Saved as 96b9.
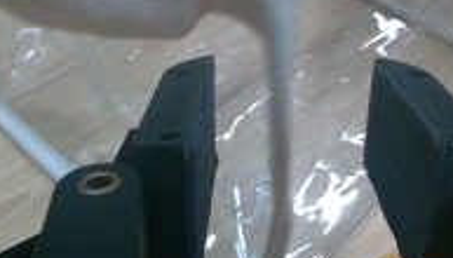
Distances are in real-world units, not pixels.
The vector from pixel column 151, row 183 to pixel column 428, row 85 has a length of 5.1 cm.
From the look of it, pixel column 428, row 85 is 9.0 cm from the camera.
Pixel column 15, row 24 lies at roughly 34.7 cm from the camera.
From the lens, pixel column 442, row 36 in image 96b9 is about 34.3 cm away.
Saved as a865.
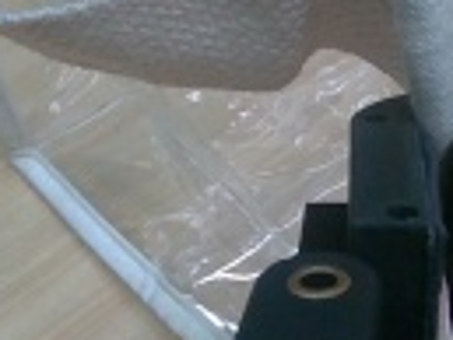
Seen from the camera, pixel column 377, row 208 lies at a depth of 8.1 cm.
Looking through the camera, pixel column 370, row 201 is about 8.3 cm away.
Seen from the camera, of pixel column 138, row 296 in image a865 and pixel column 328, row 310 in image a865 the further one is pixel column 138, row 296 in image a865.
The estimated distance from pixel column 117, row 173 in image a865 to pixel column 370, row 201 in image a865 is 22.8 cm.
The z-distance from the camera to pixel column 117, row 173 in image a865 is 30.4 cm.
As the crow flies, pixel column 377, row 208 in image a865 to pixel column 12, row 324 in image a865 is 21.3 cm.
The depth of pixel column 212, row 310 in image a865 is 26.2 cm.
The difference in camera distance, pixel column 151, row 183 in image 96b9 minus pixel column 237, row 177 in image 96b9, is -19.7 cm.
